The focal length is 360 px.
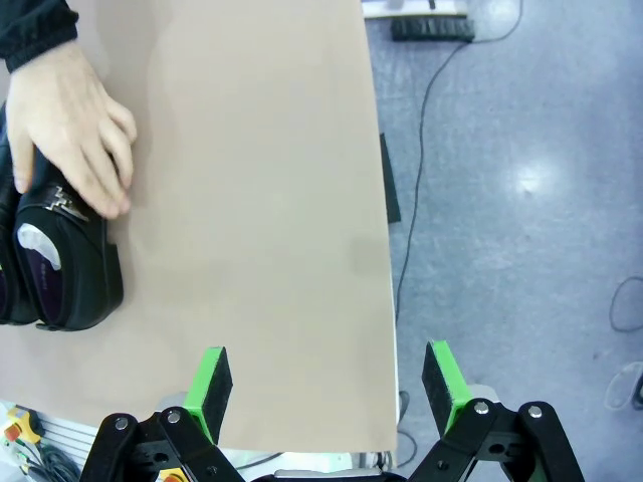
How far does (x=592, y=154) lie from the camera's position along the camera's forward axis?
1.061m

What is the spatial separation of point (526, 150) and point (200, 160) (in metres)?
1.164

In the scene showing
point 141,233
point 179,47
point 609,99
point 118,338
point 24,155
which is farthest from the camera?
point 609,99

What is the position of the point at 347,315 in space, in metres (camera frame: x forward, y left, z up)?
(0.331, -0.023, -0.062)

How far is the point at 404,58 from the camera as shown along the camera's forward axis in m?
1.088

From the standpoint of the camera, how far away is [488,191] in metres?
1.144

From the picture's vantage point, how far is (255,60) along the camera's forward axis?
29.2 cm

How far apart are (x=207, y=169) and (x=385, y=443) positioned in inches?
13.30

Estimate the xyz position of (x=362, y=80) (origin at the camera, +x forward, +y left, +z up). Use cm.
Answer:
(28.7, -3.4, 14.2)

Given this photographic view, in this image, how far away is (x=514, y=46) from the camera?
102.4 cm

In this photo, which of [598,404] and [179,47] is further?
[598,404]

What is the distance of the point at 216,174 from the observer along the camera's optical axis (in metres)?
0.317

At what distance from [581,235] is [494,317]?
1.519 ft

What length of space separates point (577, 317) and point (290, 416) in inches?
52.61

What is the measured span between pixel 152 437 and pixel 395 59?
125.2cm

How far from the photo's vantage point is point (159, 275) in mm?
344

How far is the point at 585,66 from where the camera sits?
994mm

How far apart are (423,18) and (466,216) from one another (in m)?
0.703

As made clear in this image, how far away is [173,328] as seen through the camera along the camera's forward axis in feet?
1.166

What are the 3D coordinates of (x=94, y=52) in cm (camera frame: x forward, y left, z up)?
(30.3, 24.8, 21.4)

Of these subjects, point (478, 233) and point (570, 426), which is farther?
point (570, 426)

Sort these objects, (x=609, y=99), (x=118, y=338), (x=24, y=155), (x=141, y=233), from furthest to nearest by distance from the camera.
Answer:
(x=609, y=99) > (x=118, y=338) > (x=141, y=233) > (x=24, y=155)

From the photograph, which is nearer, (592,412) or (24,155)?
(24,155)
